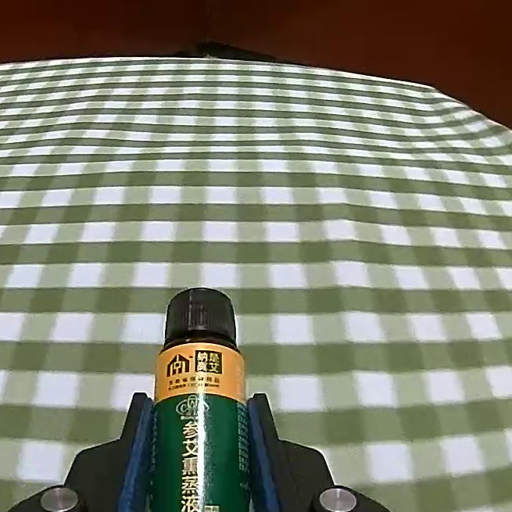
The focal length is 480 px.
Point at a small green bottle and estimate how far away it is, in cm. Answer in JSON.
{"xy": [198, 490], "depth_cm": 9.9}
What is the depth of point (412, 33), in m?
1.397
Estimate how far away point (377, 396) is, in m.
0.169
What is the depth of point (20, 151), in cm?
29.9
